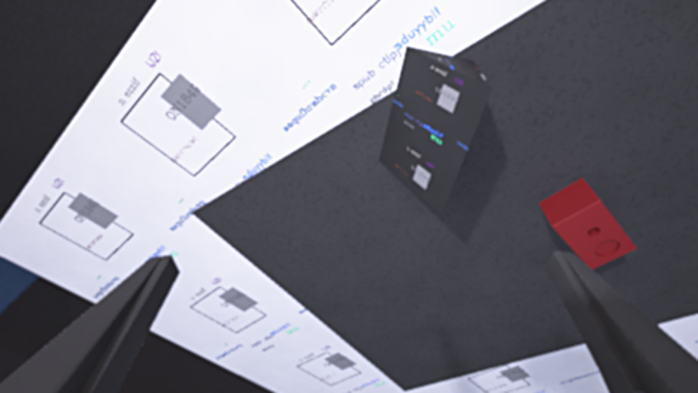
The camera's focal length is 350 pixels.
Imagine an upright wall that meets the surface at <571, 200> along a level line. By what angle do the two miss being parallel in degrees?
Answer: 0
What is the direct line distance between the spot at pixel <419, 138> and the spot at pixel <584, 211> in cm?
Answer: 14.6
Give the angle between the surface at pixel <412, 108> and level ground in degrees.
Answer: 49
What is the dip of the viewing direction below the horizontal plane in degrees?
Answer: 52
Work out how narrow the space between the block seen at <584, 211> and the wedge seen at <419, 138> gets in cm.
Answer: 10.1
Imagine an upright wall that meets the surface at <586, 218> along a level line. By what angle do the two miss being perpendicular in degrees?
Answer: 1
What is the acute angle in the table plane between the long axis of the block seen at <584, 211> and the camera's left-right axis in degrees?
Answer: 43
